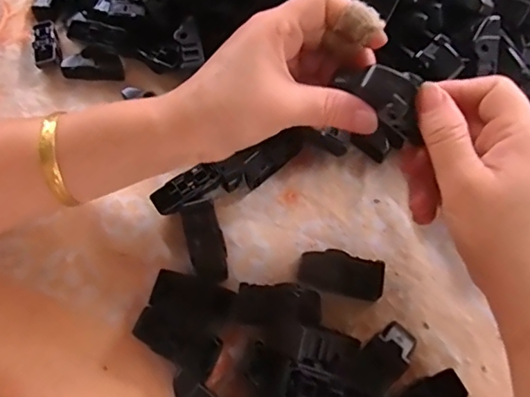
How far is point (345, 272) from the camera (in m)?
0.30
